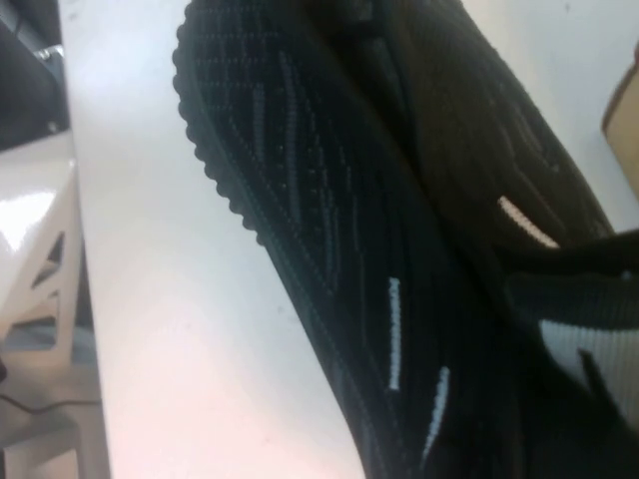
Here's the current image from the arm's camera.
> How much distance separates the camera from the point at (568, 91)?
about 0.397 m
> Which is the more faraway one, the point at (128, 52) or the point at (585, 130)?
the point at (128, 52)
> Along the viewing direction, how far away is the point at (622, 196)?
about 0.367 m
